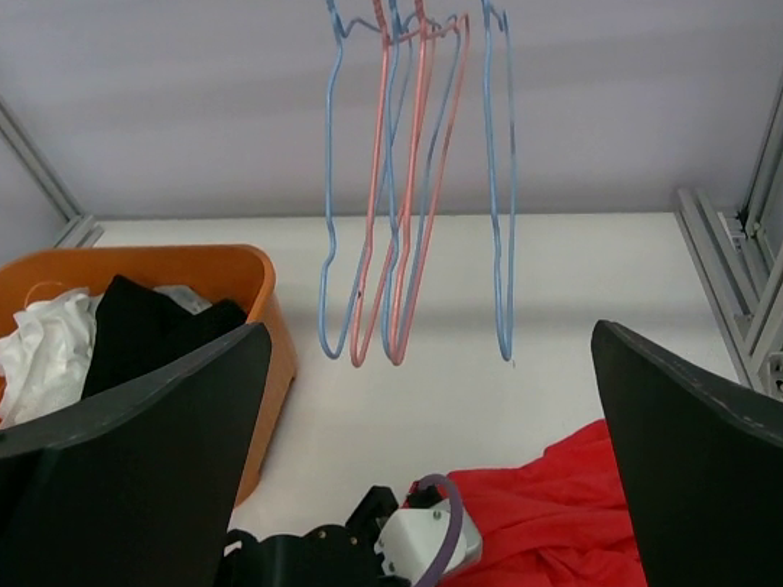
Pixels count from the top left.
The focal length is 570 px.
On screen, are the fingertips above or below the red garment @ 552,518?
Above.
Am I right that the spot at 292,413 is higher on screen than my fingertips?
No.
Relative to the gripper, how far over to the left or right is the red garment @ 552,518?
11cm right.
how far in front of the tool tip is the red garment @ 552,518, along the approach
Approximately 7cm.
